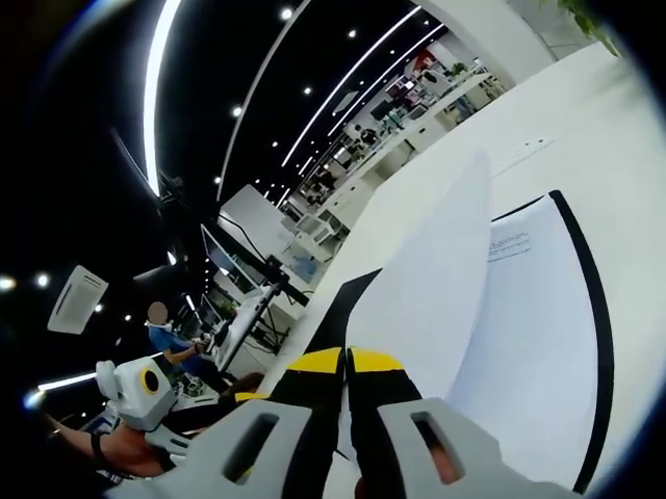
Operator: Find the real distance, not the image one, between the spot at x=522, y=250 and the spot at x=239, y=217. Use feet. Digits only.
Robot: 16.0
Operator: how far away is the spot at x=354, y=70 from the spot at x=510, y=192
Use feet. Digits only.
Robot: 17.4
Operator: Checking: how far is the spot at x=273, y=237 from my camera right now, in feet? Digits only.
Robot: 14.6
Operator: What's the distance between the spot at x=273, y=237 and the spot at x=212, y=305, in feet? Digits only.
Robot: 10.8
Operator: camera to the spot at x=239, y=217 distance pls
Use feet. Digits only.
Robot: 14.3
